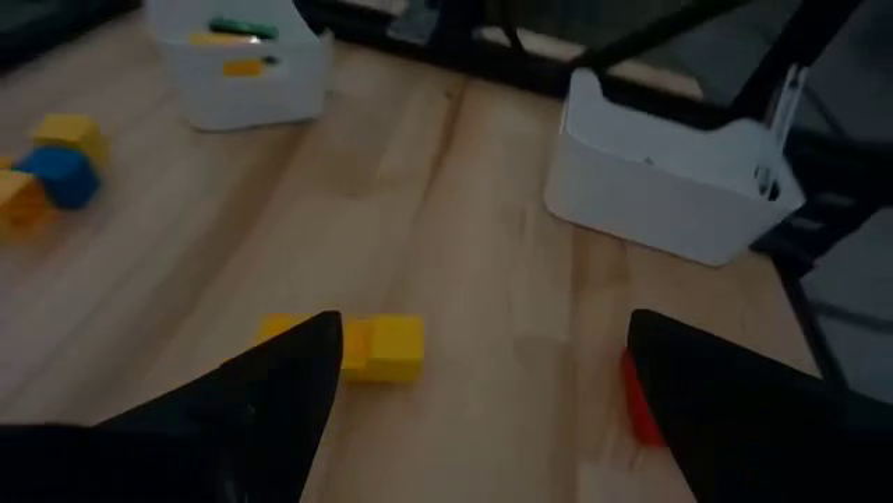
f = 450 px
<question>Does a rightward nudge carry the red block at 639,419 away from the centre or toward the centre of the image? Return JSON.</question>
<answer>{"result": "away from the centre"}</answer>
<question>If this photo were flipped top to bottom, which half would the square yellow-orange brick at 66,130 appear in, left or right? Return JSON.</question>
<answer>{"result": "left"}</answer>
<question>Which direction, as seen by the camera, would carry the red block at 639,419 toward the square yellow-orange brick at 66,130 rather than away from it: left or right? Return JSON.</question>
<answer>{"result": "left"}</answer>
